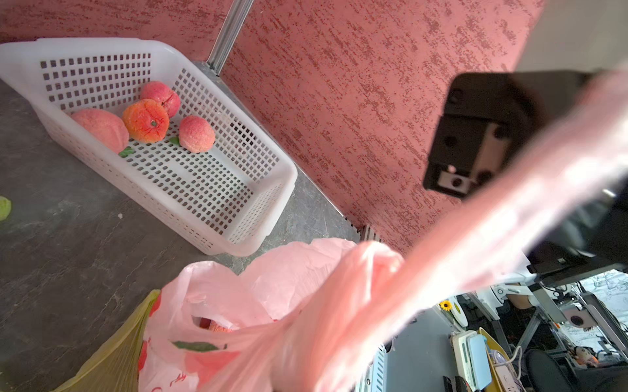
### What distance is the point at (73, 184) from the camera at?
The point at (73, 184) sits about 0.297 m away.

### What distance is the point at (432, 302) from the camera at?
The point at (432, 302) sits about 0.068 m away.

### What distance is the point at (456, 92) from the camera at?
The point at (456, 92) sits about 0.110 m away.

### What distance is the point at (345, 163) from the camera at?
The point at (345, 163) sits about 0.733 m away.

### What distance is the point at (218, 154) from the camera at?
The point at (218, 154) sits about 0.488 m away.

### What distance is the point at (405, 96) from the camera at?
The point at (405, 96) sits about 0.600 m away.

